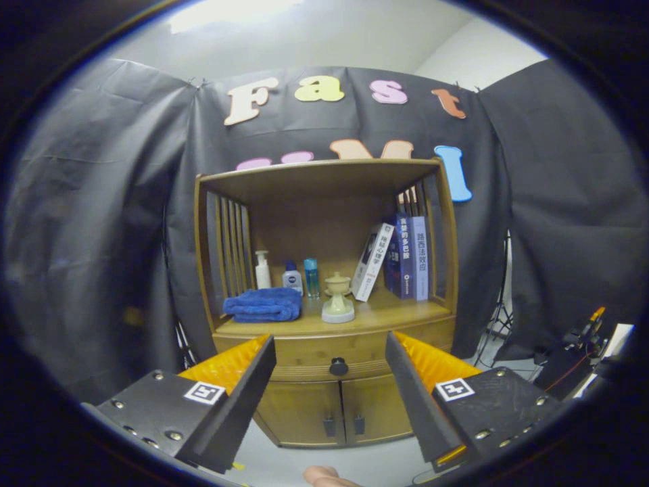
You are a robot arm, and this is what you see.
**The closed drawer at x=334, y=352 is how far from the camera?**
I'd estimate 39cm.

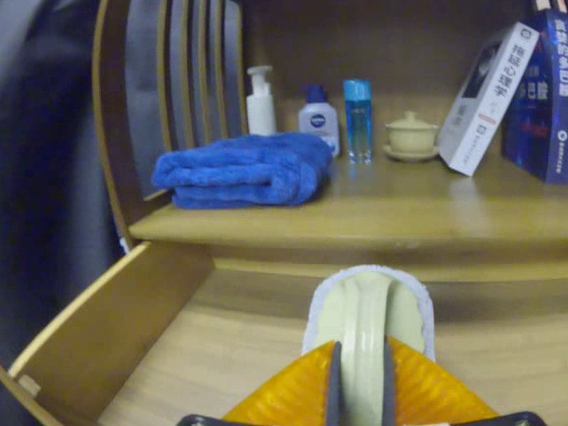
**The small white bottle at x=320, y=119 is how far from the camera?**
I'd estimate 47cm.

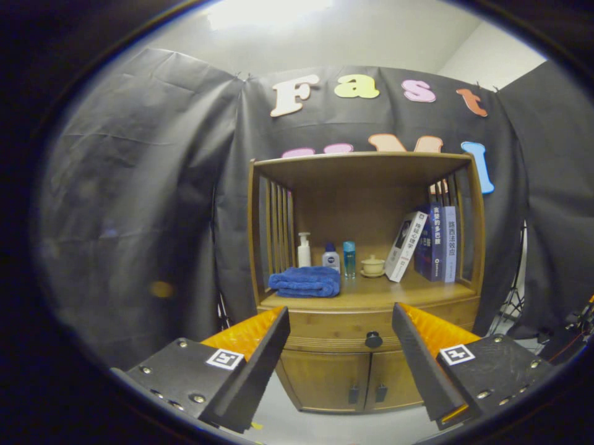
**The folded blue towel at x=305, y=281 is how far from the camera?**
I'd estimate 48cm.

